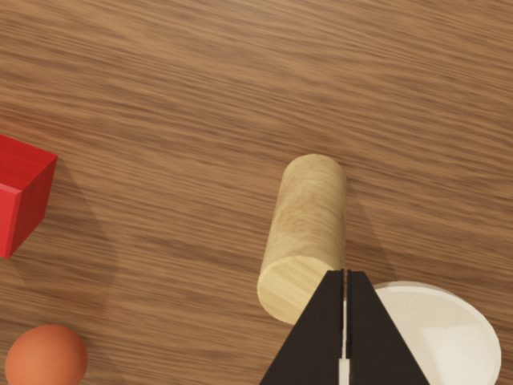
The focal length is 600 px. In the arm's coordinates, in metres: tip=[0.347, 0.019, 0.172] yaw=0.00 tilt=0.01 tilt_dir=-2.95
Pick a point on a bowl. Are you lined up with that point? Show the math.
Bowl: at (438, 334)
Spot straight below the gripper: (349, 120)
Offset right in the picture ≈ 0.053 m
Offset up in the picture ≈ -0.120 m
Picture right, in the arm's axes = (cos(yaw), sin(yaw)) = (cos(0.00), sin(0.00)) = (1.000, 0.000)
Picture up, in the arm's axes = (-sin(yaw), cos(yaw)) = (0.000, 1.000)
Move = offset right * picture right + offset up * picture up = 0.053 * (1.000, 0.000) + (-0.120) * (0.000, 1.000) = (0.053, -0.120) m
Goal = tip + move = (0.347, 0.019) + (0.053, -0.120) = (0.400, -0.101) m
Distance to move = sqrt(0.053^2 + (-0.120)^2) = 0.131 m
Lined up (within 0.02 m)? 0.131 >= 0.02, so no
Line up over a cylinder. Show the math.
Cylinder: at (304, 235)
Spot straight below the gripper: (349, 120)
Offset right in the picture ≈ -0.016 m
Offset up in the picture ≈ -0.017 m
Picture right, in the arm's axes = (cos(yaw), sin(yaw)) = (cos(0.00), sin(0.00)) = (1.000, 0.000)
Picture up, in the arm's axes = (-sin(yaw), cos(yaw)) = (0.000, 1.000)
Move = offset right * picture right + offset up * picture up = -0.016 * (1.000, 0.000) + (-0.017) * (0.000, 1.000) = (-0.016, -0.017) m
Goal = tip + move = (0.347, 0.019) + (-0.016, -0.017) = (0.331, 0.002) m
Distance to move = sqrt((-0.016)^2 + (-0.017)^2) = 0.023 m
Lined up before moving (within 0.02 m)? 0.023 >= 0.02, so no
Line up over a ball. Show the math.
Ball: at (47, 358)
Spot straight below the gripper: (349, 120)
Offset right in the picture ≈ -0.148 m
Offset up in the picture ≈ -0.122 m
Picture right, in the arm's axes = (cos(yaw), sin(yaw)) = (cos(0.00), sin(0.00)) = (1.000, 0.000)
Picture up, in the arm's axes = (-sin(yaw), cos(yaw)) = (0.000, 1.000)
Move = offset right * picture right + offset up * picture up = -0.148 * (1.000, 0.000) + (-0.122) * (0.000, 1.000) = (-0.148, -0.122) m
Goal = tip + move = (0.347, 0.019) + (-0.148, -0.122) = (0.199, -0.103) m
Distance to move = sqrt((-0.148)^2 + (-0.122)^2) = 0.192 m
Lined up before moving (within 0.02 m)? 0.192 >= 0.02, so no
